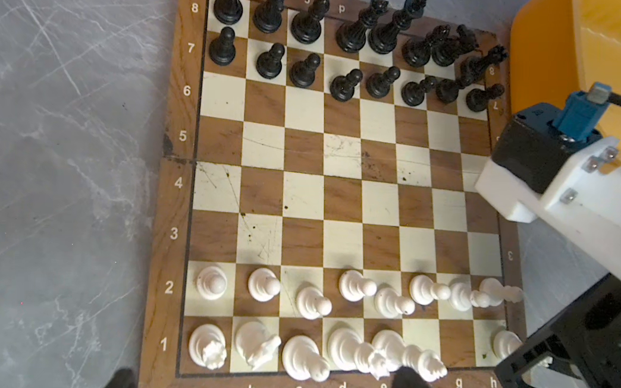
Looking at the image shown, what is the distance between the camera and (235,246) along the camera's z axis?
0.715 feet

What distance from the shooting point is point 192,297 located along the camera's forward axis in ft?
0.676

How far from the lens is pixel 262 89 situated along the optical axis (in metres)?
0.239

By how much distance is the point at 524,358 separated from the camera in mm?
228

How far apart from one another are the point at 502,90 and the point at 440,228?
9.7 cm

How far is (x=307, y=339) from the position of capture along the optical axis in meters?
0.221

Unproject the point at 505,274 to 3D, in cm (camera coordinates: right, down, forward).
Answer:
(12.6, 4.8, 28.5)

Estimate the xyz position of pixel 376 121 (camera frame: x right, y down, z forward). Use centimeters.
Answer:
(4.2, -4.6, 26.6)

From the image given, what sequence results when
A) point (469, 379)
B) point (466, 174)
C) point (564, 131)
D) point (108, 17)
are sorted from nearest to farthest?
point (564, 131), point (108, 17), point (469, 379), point (466, 174)

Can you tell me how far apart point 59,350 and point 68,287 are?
0.028 m

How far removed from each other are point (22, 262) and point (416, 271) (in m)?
0.221

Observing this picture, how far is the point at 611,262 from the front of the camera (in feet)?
0.584

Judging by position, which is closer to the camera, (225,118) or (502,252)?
(225,118)

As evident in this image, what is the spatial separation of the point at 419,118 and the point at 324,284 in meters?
0.125

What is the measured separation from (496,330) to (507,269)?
0.037 m

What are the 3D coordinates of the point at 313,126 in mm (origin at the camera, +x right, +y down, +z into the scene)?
(0, -40, 247)

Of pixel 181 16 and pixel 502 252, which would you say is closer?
pixel 181 16

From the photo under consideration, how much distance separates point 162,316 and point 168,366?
0.074 ft

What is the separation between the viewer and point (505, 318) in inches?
11.02

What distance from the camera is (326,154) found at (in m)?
0.248

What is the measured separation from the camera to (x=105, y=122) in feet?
0.707

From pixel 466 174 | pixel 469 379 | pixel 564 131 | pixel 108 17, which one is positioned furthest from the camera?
pixel 466 174

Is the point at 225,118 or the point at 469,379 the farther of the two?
the point at 469,379
